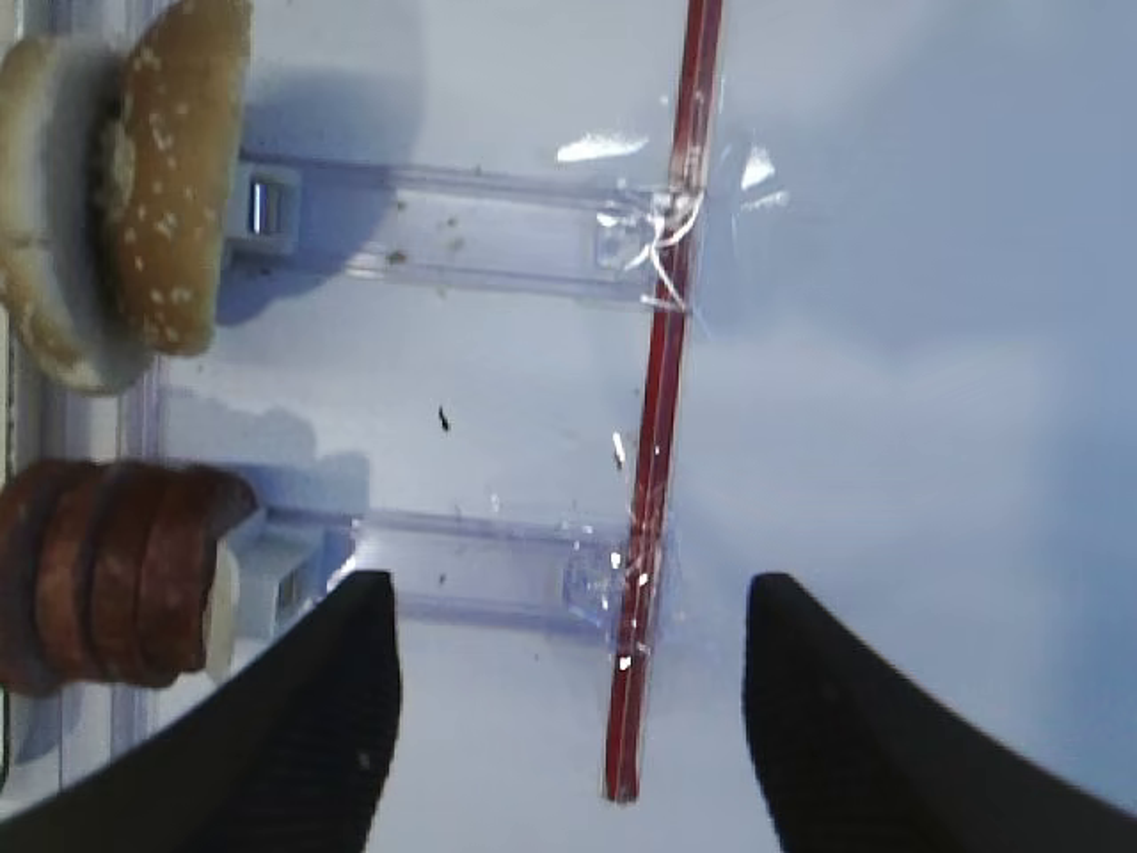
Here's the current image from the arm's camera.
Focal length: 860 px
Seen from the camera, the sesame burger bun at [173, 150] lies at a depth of 7 in.
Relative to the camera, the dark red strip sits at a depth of 10 in.
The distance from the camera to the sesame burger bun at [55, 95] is 7 in.
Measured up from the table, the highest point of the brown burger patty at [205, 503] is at 2 in.
